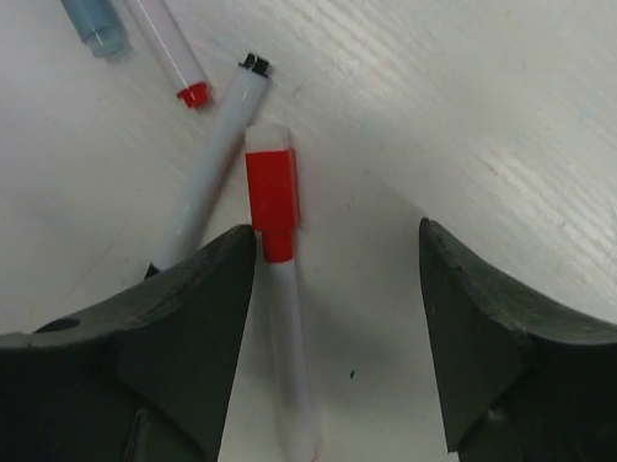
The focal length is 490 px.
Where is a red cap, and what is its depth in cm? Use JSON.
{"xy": [269, 167], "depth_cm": 14.2}
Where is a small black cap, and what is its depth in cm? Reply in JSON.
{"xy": [256, 63], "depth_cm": 14.3}
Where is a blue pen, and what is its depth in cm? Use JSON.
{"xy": [86, 4], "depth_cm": 14.2}
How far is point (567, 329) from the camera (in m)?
0.07
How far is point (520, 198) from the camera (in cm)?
14.8
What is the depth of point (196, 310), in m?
0.10
